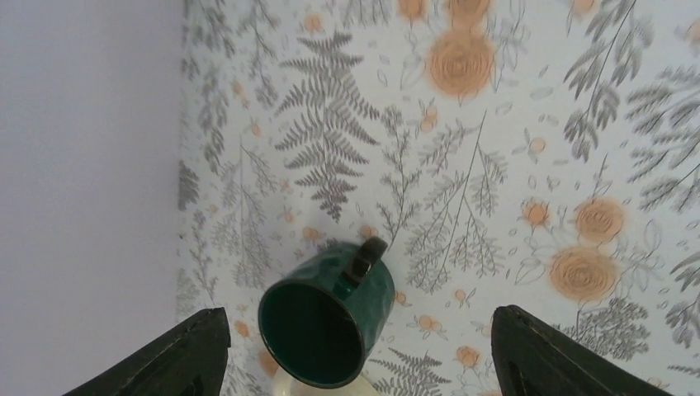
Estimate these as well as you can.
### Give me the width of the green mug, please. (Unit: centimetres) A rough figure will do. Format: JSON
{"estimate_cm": 11}

